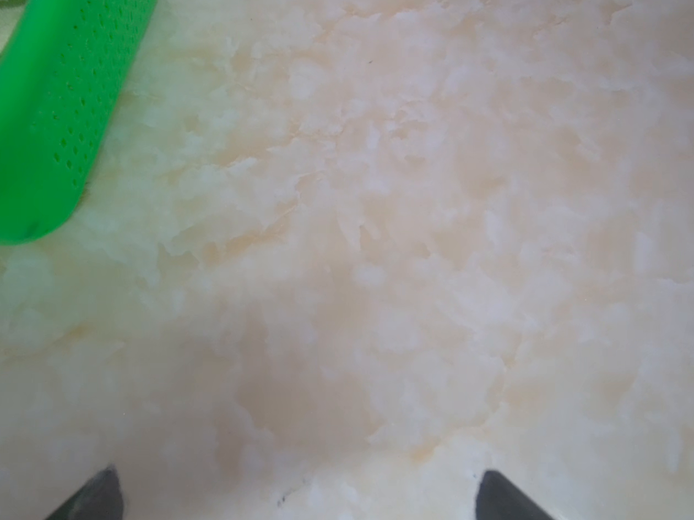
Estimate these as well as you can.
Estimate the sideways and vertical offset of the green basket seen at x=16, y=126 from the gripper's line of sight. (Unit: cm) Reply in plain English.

Needs 8.4 cm to the left and 7.6 cm up to point at the green basket.

